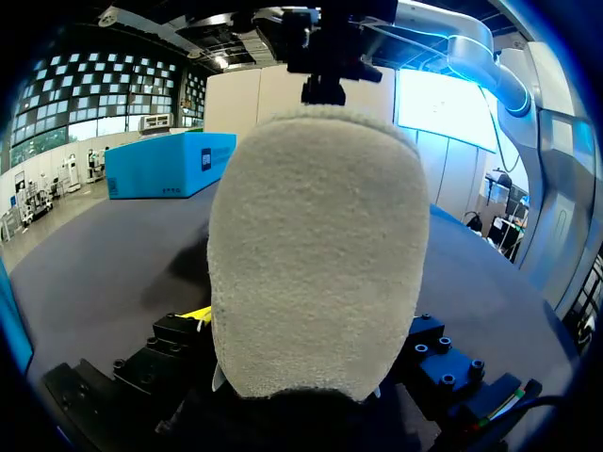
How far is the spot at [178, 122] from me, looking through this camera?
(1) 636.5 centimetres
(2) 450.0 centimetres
2
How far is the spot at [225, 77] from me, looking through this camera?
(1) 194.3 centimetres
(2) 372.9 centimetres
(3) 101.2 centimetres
1
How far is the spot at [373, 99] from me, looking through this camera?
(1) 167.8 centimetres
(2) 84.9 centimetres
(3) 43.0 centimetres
1
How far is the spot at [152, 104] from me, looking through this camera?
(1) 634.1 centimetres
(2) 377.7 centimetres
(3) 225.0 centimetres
2
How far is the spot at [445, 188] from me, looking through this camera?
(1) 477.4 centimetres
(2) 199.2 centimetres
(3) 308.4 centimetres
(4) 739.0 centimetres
2
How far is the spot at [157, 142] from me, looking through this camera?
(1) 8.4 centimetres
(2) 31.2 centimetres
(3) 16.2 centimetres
2
